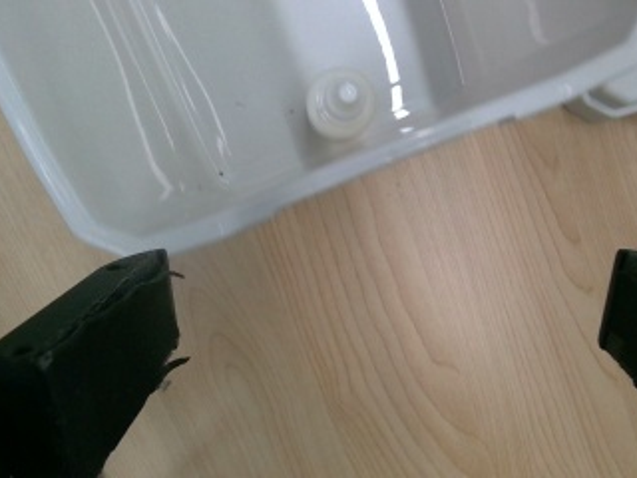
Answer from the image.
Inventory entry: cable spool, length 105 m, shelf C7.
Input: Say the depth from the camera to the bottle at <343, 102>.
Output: 0.226 m
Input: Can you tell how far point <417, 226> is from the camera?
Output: 0.248 m
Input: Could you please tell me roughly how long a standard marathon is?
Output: About 42.2 kilometres
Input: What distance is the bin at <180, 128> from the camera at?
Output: 0.238 m
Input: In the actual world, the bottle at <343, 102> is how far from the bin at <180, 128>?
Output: 0.089 m
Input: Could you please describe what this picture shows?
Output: A shiny white bin with a small, round white item that looks like a bottle seen from above sits on a light wood-grain surface, with dark gripper fingers at the left and right edges.
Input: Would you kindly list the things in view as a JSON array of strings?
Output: ["white bin", "small round white item with a nozzle-like tip", "light wood-grain surface", "black gripper fingers"]
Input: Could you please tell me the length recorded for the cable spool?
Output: The recorded length of the cable spool is 105 m.
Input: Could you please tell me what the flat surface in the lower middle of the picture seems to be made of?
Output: It seems to be made of light wood or a wood-look laminate.
